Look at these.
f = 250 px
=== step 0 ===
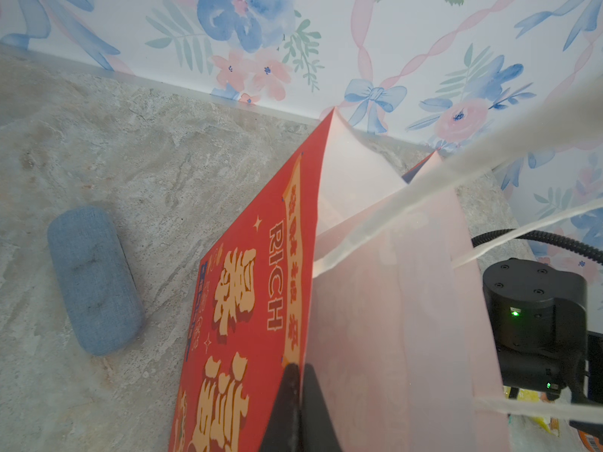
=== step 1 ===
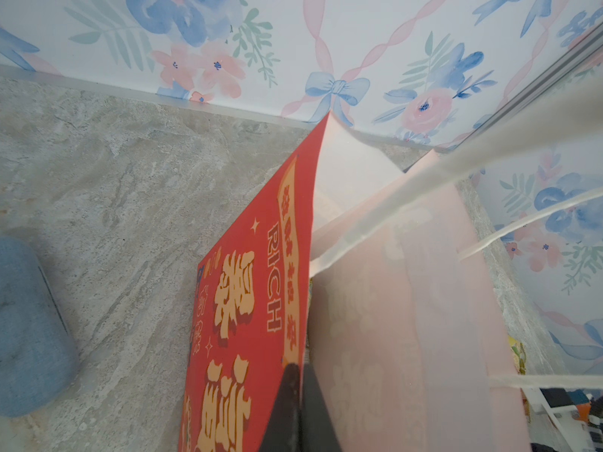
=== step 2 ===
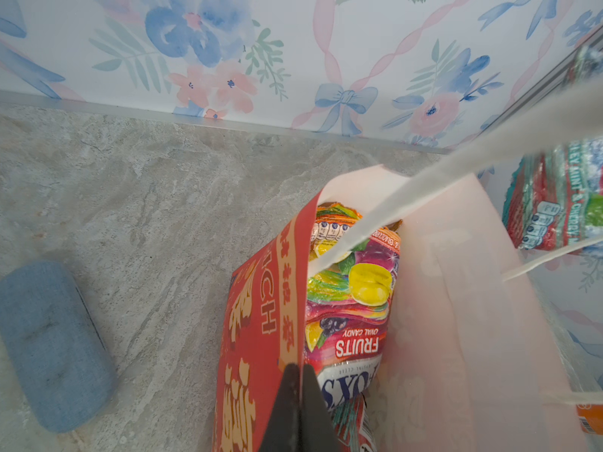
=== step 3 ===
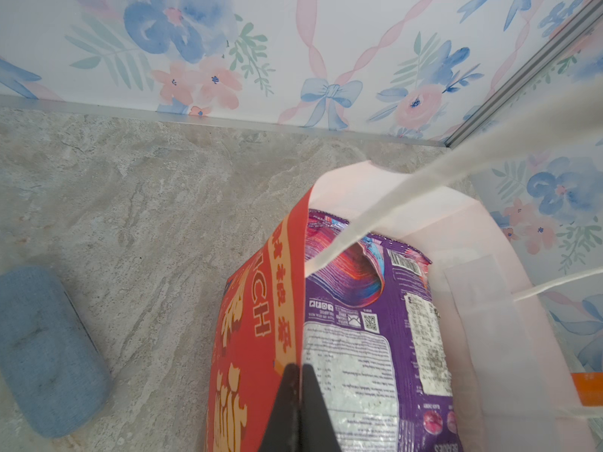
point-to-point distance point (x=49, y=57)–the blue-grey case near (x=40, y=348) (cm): 36.6
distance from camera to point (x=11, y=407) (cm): 23.1
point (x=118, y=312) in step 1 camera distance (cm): 28.7
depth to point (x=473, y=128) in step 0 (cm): 69.0
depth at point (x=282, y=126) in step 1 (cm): 52.5
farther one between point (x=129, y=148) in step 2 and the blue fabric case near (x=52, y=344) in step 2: point (x=129, y=148) in step 2
